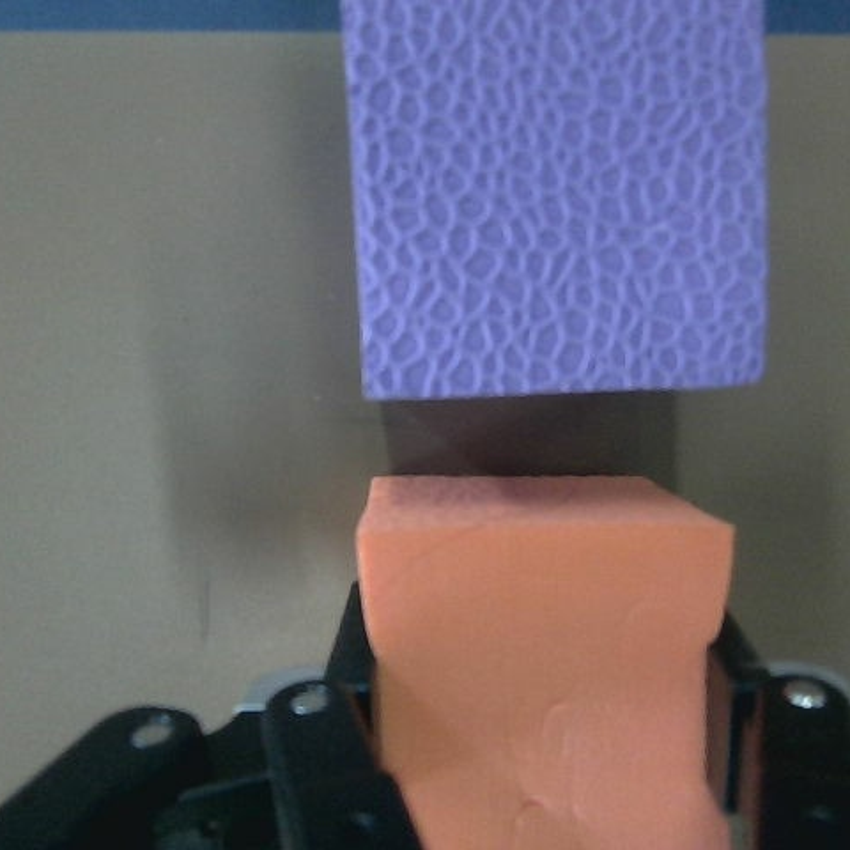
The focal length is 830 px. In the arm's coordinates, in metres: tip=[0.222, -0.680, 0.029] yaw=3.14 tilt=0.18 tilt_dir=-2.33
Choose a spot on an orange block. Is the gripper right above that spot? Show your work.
Orange block: pixel (537, 656)
Where the gripper would land: (532, 623)
Offset right in the picture ≈ -0.005 m
Offset up in the picture ≈ 0.005 m (measured parallel to the ground, though from here the point appears below the landing spot)
Picture right, in the arm's axes = (cos(yaw), sin(yaw)) = (cos(3.14), sin(3.14)) = (-1.000, 0.002)
Picture up, in the arm's axes = (-sin(yaw), cos(yaw)) = (-0.002, -1.000)
Move = offset right * picture right + offset up * picture up = -0.005 * (-1.000, 0.002) + 0.005 * (-0.002, -1.000) = (0.005, -0.005) m
Target = tip + move = (0.222, -0.680) + (0.005, -0.005) = (0.227, -0.685) m
Length of the move = sqrt(0.005^2 + (-0.005)^2) = 0.007 m
Lined up (within 0.02 m)? 0.007 < 0.02, so yes
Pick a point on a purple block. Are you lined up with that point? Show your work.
Purple block: pixel (562, 197)
Where the gripper would land: (532, 623)
Offset right in the picture ≈ -0.001 m
Offset up in the picture ≈ 0.073 m
Picture right, in the arm's axes = (cos(yaw), sin(yaw)) = (cos(3.14), sin(3.14)) = (-1.000, 0.002)
Picture up, in the arm's axes = (-sin(yaw), cos(yaw)) = (-0.002, -1.000)
Move = offset right * picture right + offset up * picture up = -0.001 * (-1.000, 0.002) + 0.073 * (-0.002, -1.000) = (0.001, -0.073) m
Target = tip + move = (0.222, -0.680) + (0.001, -0.073) = (0.223, -0.753) m
Length of the move = sqrt(0.001^2 + (-0.073)^2) = 0.073 m
Lined up (within 0.02 m)? 0.073 >= 0.02, so no
